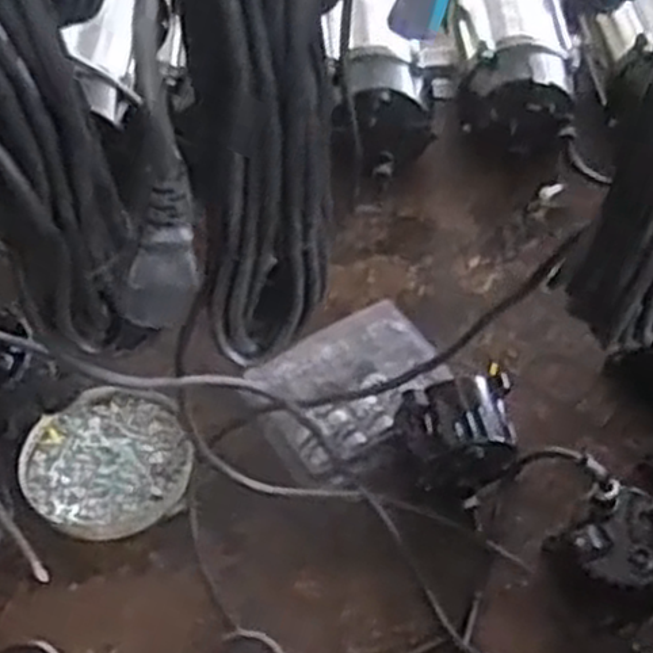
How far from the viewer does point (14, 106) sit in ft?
1.320

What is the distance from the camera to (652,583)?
2.446 feet

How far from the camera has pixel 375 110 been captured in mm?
1047

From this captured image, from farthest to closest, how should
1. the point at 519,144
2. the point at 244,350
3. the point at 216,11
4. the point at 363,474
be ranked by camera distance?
the point at 519,144 → the point at 363,474 → the point at 244,350 → the point at 216,11

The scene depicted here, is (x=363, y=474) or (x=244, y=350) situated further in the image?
(x=363, y=474)

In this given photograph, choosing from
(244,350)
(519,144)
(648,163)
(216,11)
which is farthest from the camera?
(519,144)

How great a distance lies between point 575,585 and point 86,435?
43.2 cm

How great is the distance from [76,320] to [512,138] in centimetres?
67.5

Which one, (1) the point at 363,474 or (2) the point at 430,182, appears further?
(2) the point at 430,182

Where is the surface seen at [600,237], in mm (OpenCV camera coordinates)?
(132, -43, 494)

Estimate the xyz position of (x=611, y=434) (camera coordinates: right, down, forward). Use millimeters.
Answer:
(249, 94, 892)

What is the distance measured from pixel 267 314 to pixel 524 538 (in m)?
0.403

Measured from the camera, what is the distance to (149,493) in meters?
0.876

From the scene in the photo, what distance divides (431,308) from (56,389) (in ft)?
1.182

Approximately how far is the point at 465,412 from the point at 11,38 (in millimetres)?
519

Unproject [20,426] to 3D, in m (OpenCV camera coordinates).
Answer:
(-0.261, 0.085, 0.901)

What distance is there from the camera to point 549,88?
1044 millimetres

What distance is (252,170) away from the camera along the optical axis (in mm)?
440

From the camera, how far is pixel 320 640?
80.1cm

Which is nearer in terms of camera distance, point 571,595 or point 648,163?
point 648,163

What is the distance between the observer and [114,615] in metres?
0.818

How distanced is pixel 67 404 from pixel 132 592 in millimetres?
181

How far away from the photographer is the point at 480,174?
110.0 cm
